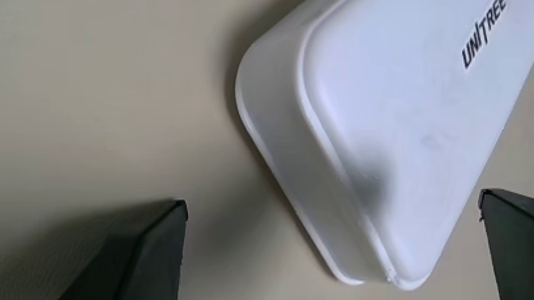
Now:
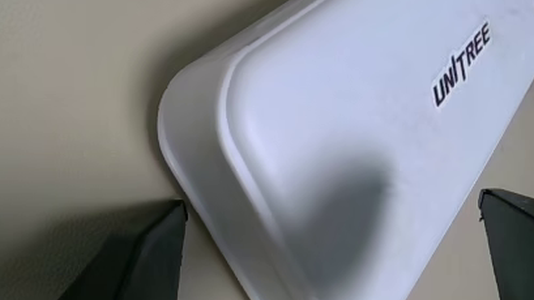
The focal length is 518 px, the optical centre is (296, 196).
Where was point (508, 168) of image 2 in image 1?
[519, 155]
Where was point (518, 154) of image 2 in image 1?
[529, 142]
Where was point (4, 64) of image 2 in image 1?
[27, 2]
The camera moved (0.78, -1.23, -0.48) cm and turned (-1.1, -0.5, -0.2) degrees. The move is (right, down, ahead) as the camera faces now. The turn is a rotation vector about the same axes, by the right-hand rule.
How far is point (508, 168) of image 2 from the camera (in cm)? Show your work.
In image 1: (519, 155)
Lens distortion: small
With the camera's turn undone = (519, 155) rotated by (1.1, 0.5, 0.2) degrees = (525, 146)
Shift in y = 146 − 168 = -22 px
Pixels from centre = 146 − 196 = -50 px
Depth = (focal length × move down − pixels from centre × move ahead) ÷ shift = (518 × (-1.23) − (-50) × (-0.48)) ÷ (-22) = (-637.14 − 24) ÷ (-22) = -661.14 ÷ (-22) = 30.1 cm
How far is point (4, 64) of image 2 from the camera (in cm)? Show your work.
In image 1: (27, 2)
Lens distortion: small
With the camera's turn undone = (27, 2) rotated by (1.1, 0.5, 0.2) degrees = (31, -9)
Shift in y = -9 − 64 = -73 px
Pixels from centre = -9 − 196 = -205 px
Depth = (focal length × move down − pixels from centre × move ahead) ÷ shift = (518 × (-1.23) − (-205) × (-0.48)) ÷ (-73) = (-637.14 − 98.4) ÷ (-73) = -735.54 ÷ (-73) = 10.1 cm
